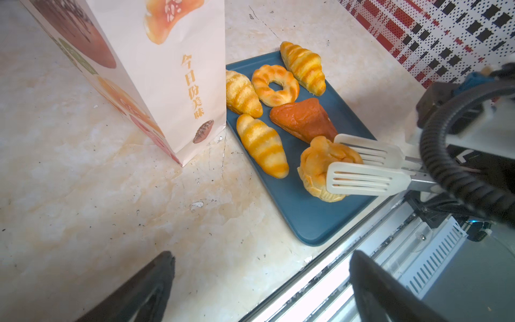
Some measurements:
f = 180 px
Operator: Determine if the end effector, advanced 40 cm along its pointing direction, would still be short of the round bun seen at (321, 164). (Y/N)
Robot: N.
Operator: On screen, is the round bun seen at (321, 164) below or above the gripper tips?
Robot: In the image, the round bun seen at (321, 164) is above the gripper tips.
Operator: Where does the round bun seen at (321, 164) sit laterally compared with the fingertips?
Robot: Looks like 3.2 in right.
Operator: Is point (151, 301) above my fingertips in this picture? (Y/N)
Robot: N.
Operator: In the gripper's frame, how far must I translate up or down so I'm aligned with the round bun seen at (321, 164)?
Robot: Shift 1.0 in down.
